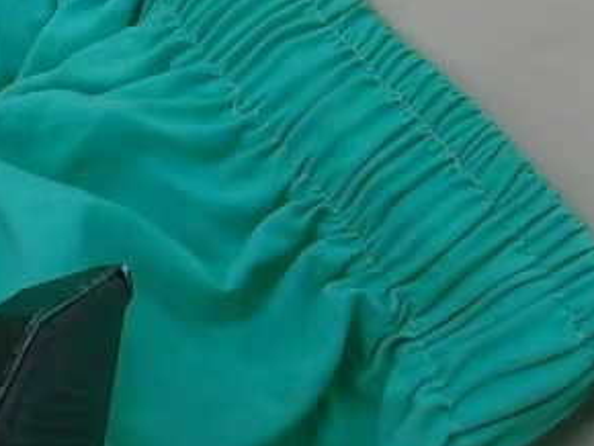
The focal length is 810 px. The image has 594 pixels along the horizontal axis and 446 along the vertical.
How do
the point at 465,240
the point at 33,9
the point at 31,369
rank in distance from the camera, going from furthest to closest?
1. the point at 33,9
2. the point at 465,240
3. the point at 31,369

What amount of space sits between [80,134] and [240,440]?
5.0cm

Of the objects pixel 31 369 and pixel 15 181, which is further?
pixel 15 181

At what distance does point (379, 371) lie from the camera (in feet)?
0.329

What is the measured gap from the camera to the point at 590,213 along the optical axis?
0.329 ft

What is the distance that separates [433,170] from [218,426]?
0.141 ft

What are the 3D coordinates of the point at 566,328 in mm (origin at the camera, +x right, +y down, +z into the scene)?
(31, 12, 92)

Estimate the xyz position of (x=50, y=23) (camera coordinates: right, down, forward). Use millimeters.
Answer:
(-41, -33, 135)

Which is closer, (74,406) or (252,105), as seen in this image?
(74,406)

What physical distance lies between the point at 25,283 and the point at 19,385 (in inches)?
1.80

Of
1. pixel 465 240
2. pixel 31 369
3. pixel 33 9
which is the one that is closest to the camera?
pixel 31 369

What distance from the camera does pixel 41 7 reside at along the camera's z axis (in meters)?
0.138

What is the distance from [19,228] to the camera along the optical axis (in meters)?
0.112

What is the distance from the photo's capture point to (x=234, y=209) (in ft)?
0.365

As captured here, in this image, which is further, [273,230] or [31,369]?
[273,230]

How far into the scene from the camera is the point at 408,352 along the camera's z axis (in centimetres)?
9.9

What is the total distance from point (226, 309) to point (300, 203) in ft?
0.057

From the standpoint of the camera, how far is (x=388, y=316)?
10.1cm

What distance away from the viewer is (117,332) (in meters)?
0.091

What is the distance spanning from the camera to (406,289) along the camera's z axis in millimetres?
100

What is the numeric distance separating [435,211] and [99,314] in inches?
1.66

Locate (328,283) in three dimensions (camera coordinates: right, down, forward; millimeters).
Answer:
(4, 8, 105)
